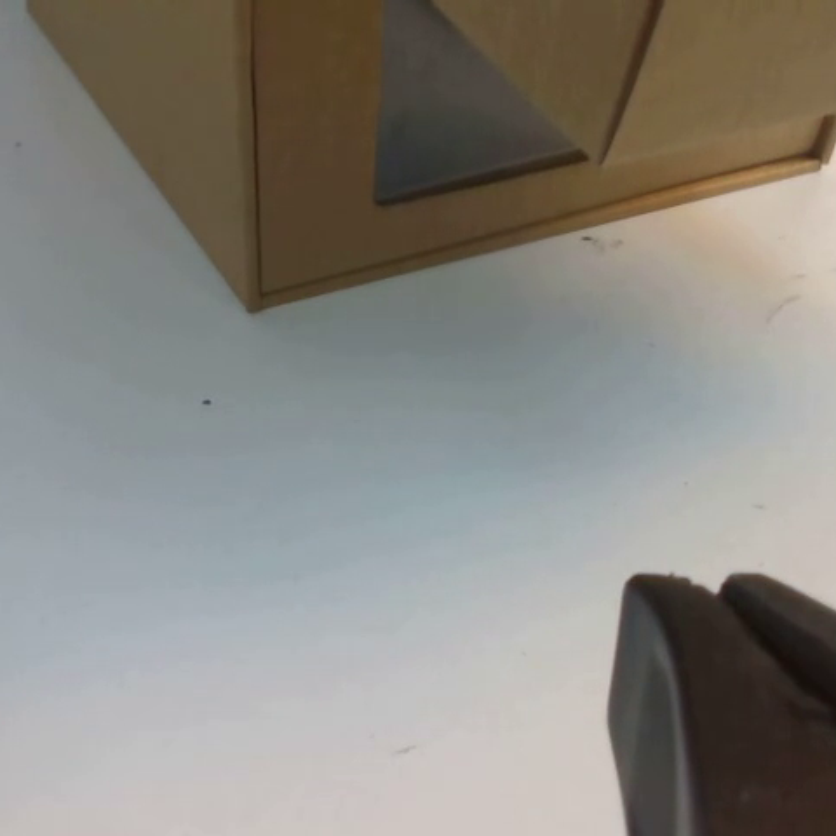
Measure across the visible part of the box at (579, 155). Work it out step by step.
Real span: about 30.9 cm
Opposite edges: (134, 155), (828, 155)
Span in pixels = 828 - 134 = 694 px
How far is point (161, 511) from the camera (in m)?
0.322
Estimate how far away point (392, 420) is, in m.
0.353
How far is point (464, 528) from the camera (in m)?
0.314
